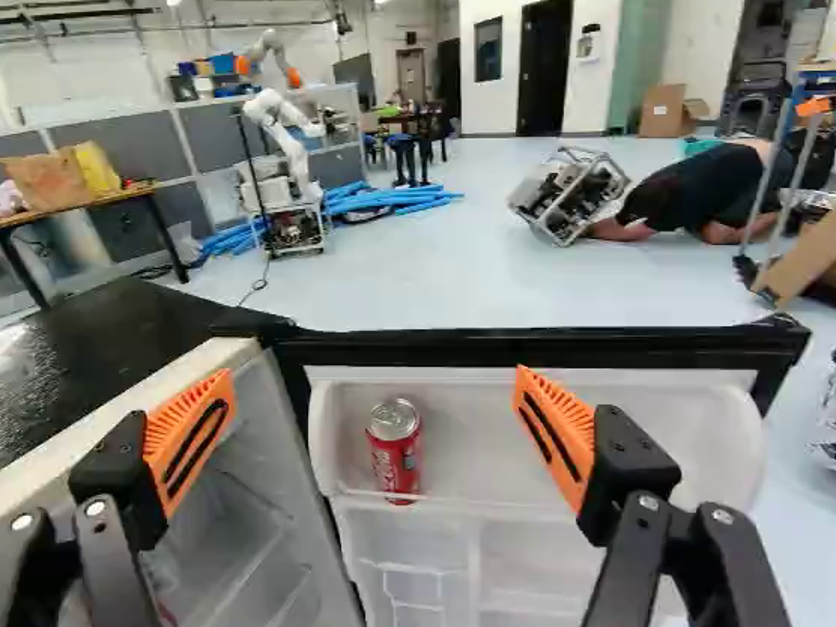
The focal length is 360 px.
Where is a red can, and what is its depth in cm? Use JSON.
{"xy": [393, 454], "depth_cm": 34.5}
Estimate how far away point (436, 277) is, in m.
2.25
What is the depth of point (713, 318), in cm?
156.1
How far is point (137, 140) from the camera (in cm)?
259.9
